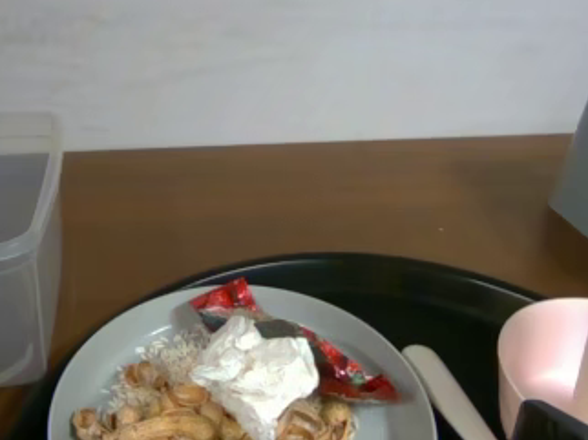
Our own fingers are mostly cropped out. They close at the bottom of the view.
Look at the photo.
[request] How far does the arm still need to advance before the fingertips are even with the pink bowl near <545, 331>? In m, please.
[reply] 0.180 m
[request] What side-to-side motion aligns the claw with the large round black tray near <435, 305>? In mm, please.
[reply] 137 mm to the right
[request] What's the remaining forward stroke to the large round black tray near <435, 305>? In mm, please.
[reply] 257 mm
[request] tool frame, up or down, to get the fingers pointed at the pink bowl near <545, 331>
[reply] down
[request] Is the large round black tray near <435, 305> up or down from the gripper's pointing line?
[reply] down
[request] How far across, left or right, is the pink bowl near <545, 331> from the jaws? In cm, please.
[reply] 16.4 cm to the right
